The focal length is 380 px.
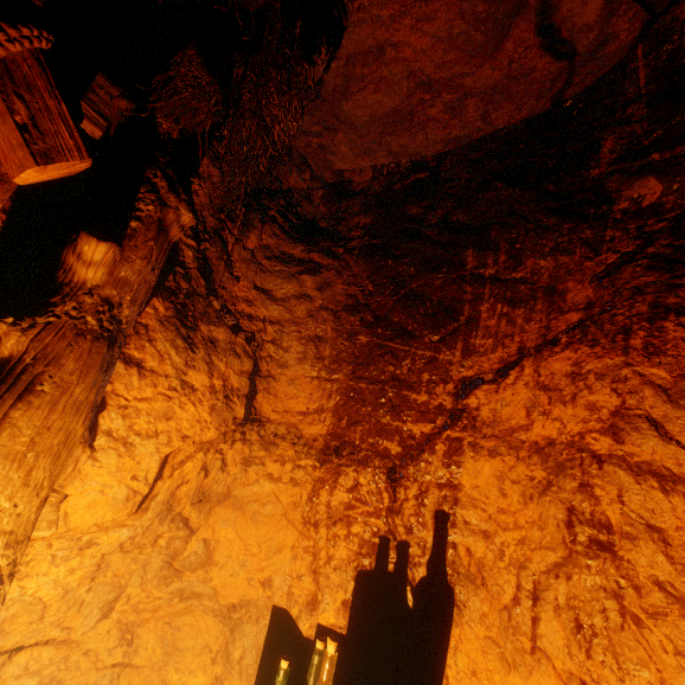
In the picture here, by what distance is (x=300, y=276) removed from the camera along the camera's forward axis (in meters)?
2.86

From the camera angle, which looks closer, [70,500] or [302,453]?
[70,500]

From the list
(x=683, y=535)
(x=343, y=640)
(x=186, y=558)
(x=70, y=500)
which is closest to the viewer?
(x=683, y=535)

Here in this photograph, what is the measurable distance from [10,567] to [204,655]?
1.72m

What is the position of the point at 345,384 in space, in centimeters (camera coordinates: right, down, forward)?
(2, 29, 256)

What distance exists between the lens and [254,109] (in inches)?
66.1

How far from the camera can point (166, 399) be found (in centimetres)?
207

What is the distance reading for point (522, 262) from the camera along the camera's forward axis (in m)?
2.29

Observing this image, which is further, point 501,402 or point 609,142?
point 609,142

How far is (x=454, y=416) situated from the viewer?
215cm

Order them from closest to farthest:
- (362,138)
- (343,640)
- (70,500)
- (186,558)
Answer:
(70,500), (343,640), (186,558), (362,138)

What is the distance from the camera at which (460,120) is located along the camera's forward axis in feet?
8.72

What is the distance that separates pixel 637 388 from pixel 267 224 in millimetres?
2500

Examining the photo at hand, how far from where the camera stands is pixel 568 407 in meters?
1.70

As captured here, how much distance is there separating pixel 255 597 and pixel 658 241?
2.93 metres

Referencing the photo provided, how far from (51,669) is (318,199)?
3564 millimetres

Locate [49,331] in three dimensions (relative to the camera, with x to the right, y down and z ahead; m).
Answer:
(-0.91, -0.03, 1.17)

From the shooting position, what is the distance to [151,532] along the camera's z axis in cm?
216

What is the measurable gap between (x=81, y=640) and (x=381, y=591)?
5.49 ft

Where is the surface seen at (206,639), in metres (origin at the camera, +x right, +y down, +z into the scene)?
(-0.84, 1.84, 2.34)

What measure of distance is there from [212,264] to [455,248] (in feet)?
5.39

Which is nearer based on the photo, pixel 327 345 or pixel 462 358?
pixel 462 358

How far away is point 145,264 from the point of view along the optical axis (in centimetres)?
137
